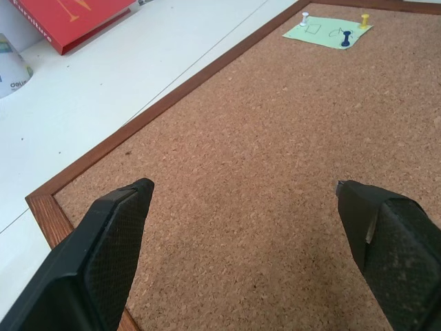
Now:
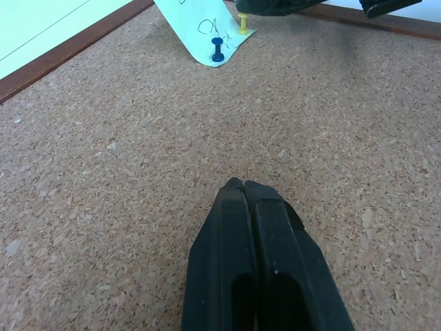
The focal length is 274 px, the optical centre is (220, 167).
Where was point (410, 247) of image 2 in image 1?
out of view
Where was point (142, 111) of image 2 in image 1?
[300, 73]
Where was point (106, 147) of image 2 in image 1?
[282, 89]
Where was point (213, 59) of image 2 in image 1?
[342, 45]
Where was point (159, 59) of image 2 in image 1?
[306, 46]
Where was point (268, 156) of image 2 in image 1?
[378, 93]
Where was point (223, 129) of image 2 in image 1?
[350, 81]
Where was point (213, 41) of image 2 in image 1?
[344, 33]
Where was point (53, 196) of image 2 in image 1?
[258, 109]
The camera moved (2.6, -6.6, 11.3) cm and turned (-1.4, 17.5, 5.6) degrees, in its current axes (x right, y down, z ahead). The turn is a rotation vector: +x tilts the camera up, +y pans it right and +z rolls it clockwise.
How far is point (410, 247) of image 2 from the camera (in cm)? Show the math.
Same point in image 1: out of view, so can't triangulate
Estimated depth ~ 9.2 cm
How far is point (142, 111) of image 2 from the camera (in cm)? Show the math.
Same point in image 1: (300, 73)
Lens distortion: small
Without the rotation = (300, 73) rotated by (1.4, -17.5, -5.6) degrees = (205, 66)
Shift in x = 205 - 142 = 63 px
Pixels from centre = 205 - 220 = -15 px
Depth = (focal length * move right - pixels from centre * move ahead) / shift = (274 * 2.6 - (-15) * 11.3) / 63 = (712.4 - (-169.5)) / 63 = 881.9 / 63 = 14.0 cm
